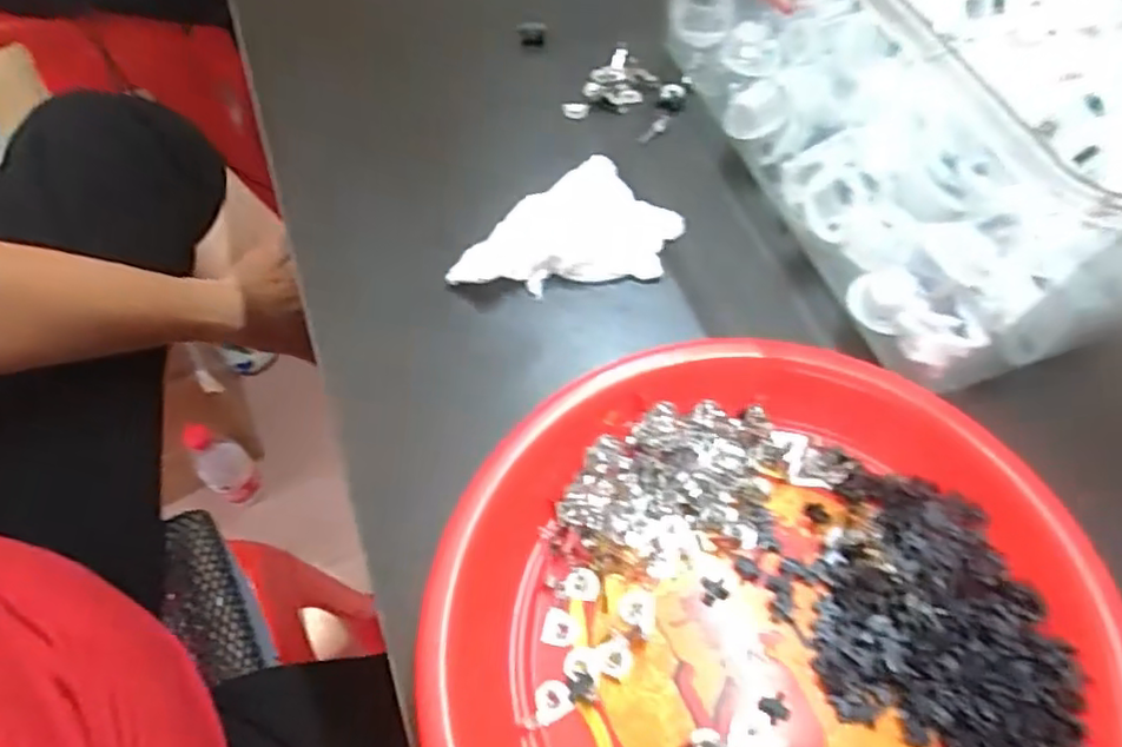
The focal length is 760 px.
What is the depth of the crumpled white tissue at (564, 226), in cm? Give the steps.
Edges: (457, 259), (684, 229)
True size ~ 10.7 cm
Apparent size = sqrt((684 - 457)**2 + (259 - 229)**2) = 229 px
Distance = focal length * true size / apparent size = 760 * 10.7 / 229 = 35.5 cm
